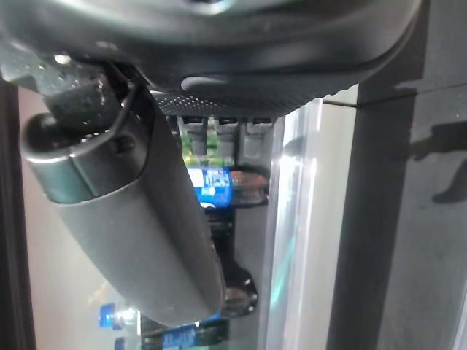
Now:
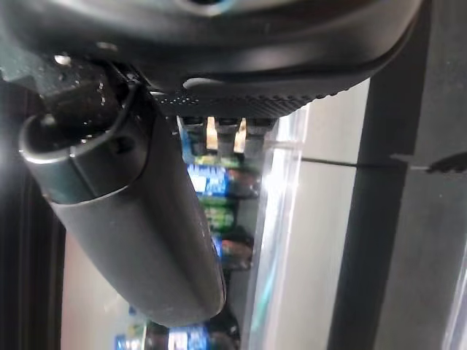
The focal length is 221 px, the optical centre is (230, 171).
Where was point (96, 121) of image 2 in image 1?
on the gripper
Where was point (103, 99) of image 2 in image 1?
on the gripper
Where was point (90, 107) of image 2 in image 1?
on the gripper
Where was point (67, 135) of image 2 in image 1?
on the gripper
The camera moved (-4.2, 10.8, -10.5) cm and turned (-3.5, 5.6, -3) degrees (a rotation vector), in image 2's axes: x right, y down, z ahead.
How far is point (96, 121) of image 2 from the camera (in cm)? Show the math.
Match in image 1: it moves with the camera, so can't triangulate
Depth by eye ≈ 5.5 cm
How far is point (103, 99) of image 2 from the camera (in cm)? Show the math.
Match in image 1: it moves with the camera, so can't triangulate
Depth by eye ≈ 5.3 cm
